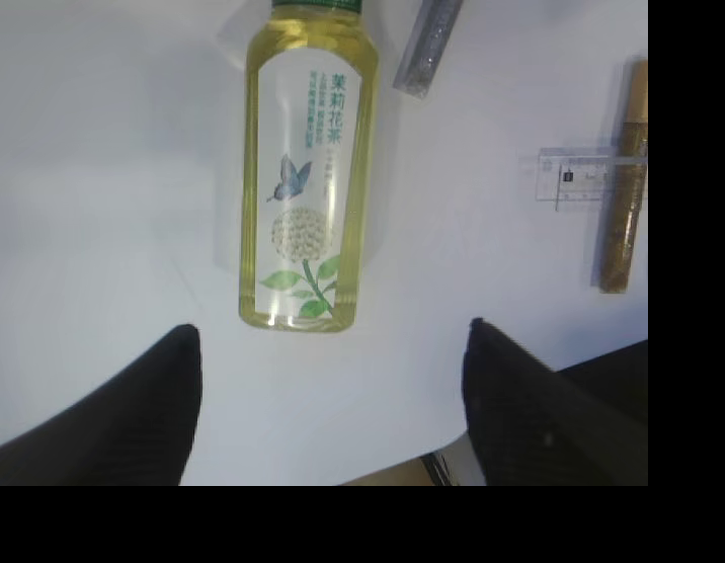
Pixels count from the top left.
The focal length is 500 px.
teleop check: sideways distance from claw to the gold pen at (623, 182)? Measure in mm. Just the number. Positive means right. +161
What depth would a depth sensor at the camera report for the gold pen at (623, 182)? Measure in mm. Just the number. 277
